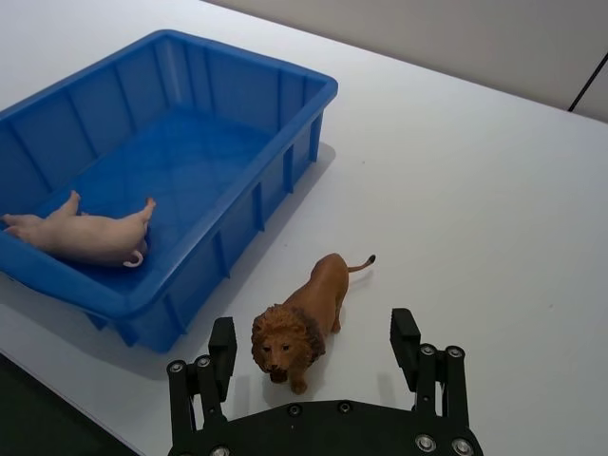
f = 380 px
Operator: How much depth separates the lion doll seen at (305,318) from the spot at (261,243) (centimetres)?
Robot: 11 cm.
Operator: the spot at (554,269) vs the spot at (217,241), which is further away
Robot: The spot at (554,269).
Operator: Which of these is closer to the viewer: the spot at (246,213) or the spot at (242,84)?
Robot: The spot at (246,213).
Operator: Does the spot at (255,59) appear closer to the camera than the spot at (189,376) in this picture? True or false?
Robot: False.
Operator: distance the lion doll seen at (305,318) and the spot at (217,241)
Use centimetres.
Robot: 8 cm.
